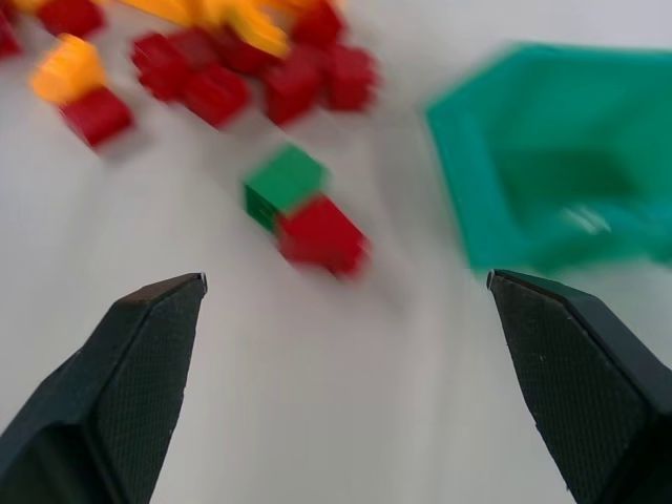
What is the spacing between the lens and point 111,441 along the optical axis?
6.0 cm

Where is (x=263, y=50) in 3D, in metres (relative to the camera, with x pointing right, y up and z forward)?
(-0.043, 0.128, 0.263)

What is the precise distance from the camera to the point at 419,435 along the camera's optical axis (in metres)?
0.196

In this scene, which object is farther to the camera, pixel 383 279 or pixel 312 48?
pixel 312 48

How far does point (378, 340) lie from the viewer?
0.707ft

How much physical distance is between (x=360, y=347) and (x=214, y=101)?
166 mm

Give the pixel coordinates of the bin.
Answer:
(546, 179)

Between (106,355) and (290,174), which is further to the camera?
(290,174)

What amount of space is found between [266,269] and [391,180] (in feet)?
0.327

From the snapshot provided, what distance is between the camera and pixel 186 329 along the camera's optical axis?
3.54 inches

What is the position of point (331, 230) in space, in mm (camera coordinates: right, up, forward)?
(0, 10, 208)

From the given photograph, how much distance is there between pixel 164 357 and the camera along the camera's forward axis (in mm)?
77

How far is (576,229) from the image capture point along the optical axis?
0.612ft

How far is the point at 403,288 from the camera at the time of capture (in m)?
0.231

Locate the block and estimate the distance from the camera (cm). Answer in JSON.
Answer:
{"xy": [284, 181], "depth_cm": 21.7}

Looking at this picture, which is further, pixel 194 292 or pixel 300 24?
pixel 300 24

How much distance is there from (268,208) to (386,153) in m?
0.099

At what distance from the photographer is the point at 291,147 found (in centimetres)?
22.9

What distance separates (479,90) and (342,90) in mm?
84
